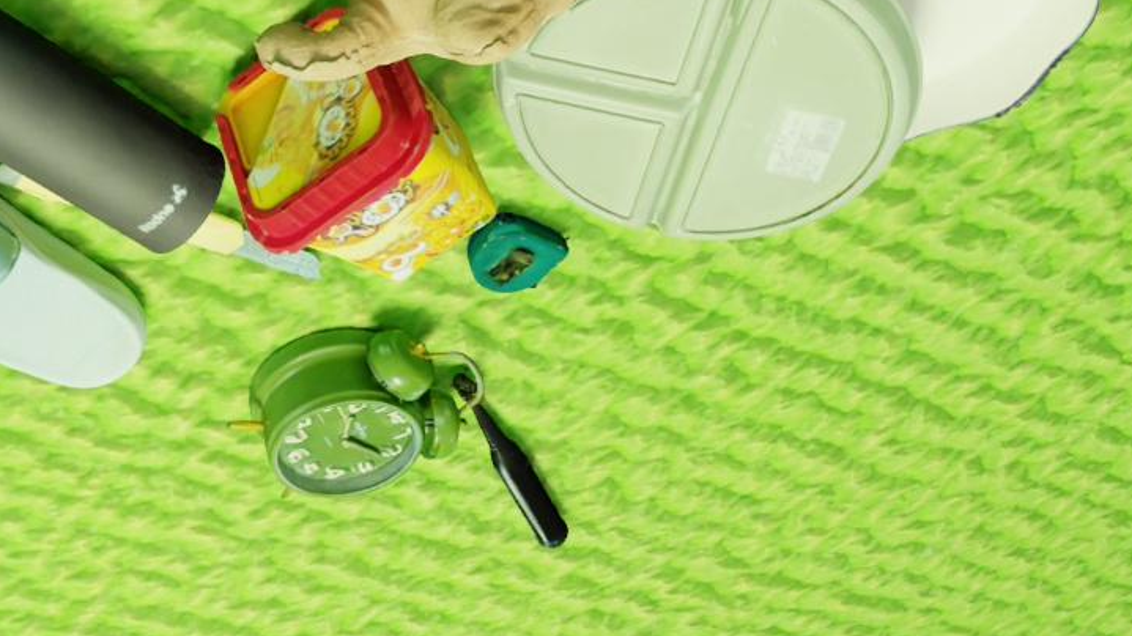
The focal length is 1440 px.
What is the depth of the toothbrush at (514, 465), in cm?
103.6
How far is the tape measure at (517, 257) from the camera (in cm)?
89.9
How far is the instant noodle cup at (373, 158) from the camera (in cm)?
77.8
